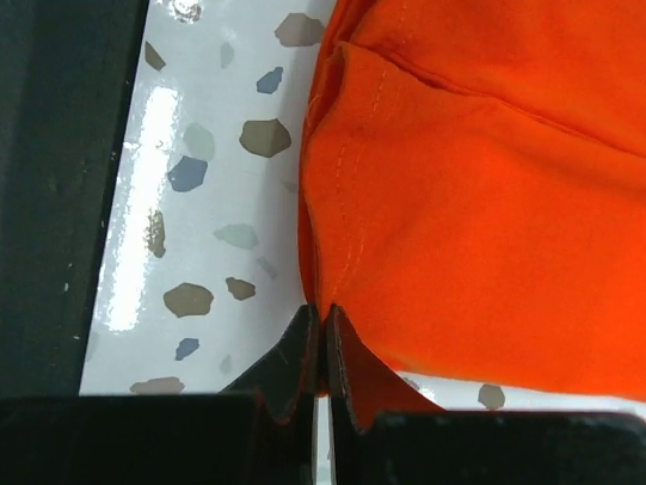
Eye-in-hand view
farther target (the point at (41, 5), the point at (537, 177)): the point at (537, 177)
the point at (493, 176) z distance from camera: 19 cm
the point at (2, 317) z-depth: 17 cm
estimated 3D distance, the point at (195, 83) to the point at (41, 5): 5 cm
lens-to-point at (580, 120) distance: 19 cm
